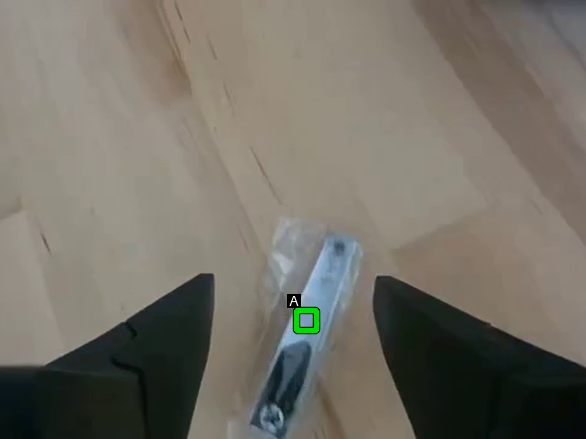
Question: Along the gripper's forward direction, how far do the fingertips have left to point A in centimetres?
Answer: 3.0

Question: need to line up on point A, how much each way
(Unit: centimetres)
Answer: 0.6 right, 3.1 down

